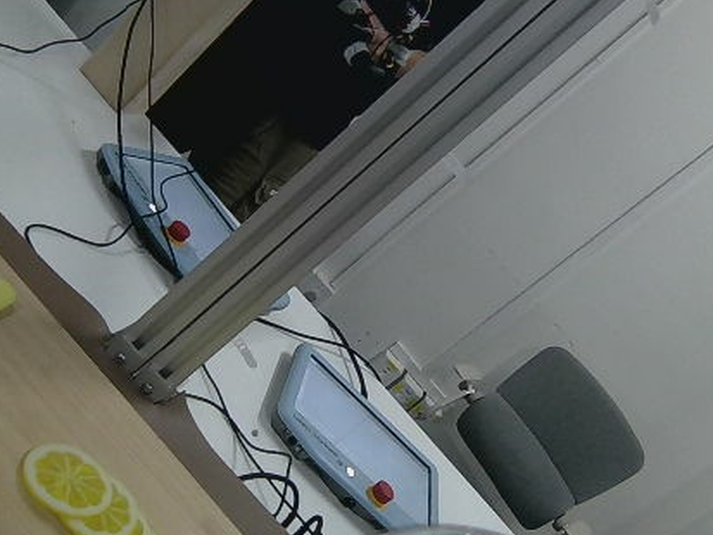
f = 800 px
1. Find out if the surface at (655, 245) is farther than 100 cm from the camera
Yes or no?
yes
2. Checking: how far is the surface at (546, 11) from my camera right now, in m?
0.54 m
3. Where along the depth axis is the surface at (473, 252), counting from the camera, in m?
2.54 m
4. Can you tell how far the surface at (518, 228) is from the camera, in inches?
98 in
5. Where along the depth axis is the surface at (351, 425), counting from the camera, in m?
1.11 m
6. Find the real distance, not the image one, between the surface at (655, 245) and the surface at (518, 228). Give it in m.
0.41 m
